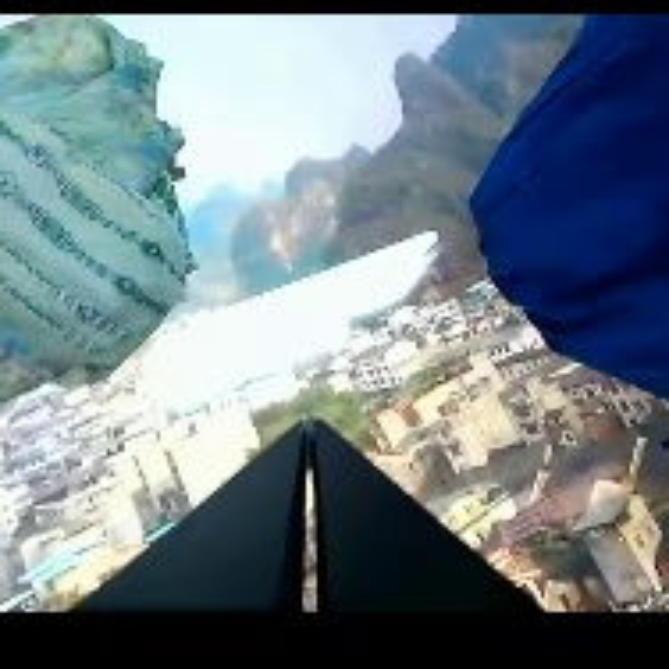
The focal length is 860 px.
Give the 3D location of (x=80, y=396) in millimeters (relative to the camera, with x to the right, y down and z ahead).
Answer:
(-187, 46, 621)

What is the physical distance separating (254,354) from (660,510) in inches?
12.45

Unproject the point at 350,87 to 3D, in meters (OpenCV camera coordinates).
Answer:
(0.014, -0.221, 0.763)

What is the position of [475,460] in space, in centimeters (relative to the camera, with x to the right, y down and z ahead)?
(10.2, 9.2, 63.0)

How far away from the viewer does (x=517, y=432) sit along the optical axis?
0.642 m

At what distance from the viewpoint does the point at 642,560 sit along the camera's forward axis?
616 mm

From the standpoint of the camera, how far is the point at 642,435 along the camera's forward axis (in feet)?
2.138

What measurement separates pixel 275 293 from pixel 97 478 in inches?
7.74

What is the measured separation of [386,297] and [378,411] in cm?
9.6

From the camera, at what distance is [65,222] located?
60.4 centimetres

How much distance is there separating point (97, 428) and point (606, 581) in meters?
0.375

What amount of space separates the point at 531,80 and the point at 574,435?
0.337m

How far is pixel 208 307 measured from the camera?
66.7 cm

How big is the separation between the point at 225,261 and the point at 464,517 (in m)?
0.270

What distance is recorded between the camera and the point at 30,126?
61.4 centimetres

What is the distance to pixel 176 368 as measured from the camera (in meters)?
0.640

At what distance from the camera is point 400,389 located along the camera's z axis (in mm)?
648

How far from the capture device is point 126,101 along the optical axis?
2.325 feet
